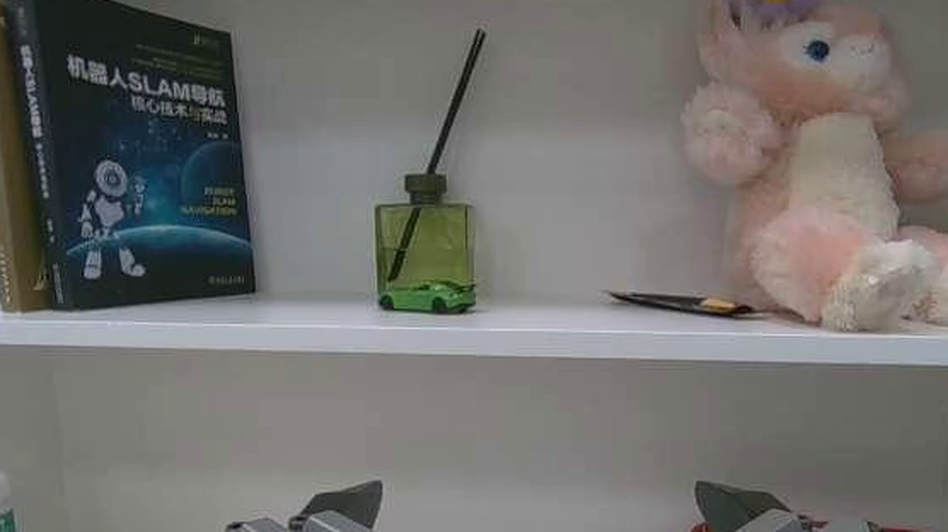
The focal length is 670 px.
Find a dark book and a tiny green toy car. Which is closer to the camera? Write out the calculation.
Dark book: pixel (125, 87), depth ≈ 56.4 cm
Tiny green toy car: pixel (440, 295), depth ≈ 50.9 cm
Compare the depths: 50.9 < 56.4
Closer: tiny green toy car
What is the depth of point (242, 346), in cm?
45.7
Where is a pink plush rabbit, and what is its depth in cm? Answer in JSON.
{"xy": [793, 125], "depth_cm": 51.6}
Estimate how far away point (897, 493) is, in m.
0.66
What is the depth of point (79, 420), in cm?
75.2
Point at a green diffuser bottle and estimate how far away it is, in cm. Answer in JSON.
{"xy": [425, 232], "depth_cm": 63.3}
